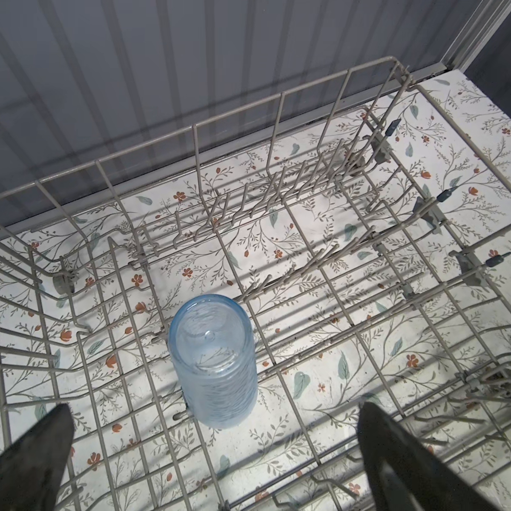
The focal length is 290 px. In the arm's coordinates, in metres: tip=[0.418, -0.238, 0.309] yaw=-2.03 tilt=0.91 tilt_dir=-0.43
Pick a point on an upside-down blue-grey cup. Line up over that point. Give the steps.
Upside-down blue-grey cup: pixel (214, 367)
Going straight down, the gripper lands at: (219, 409)
Error right in the image ~ -0.002 m
Error up in the image ~ 0.027 m
Image right, in the arm's axes = (cos(yaw), sin(yaw)) = (cos(-2.03), sin(-2.03)) = (-0.443, -0.896)
Image up, in the arm's axes = (-sin(yaw), cos(yaw)) = (0.896, -0.443)
Move = error right * image right + error up * image up = -0.002 * (-0.443, -0.896) + 0.027 * (0.896, -0.443) = (0.025, -0.010) m
New position = tip + move = (0.418, -0.238) + (0.025, -0.010) = (0.443, -0.248) m
Distance to move = sqrt(0.025**2 + (-0.010)**2) = 0.027 m
Lined up before moving (within 0.02 m)? 0.027 >= 0.02, so no
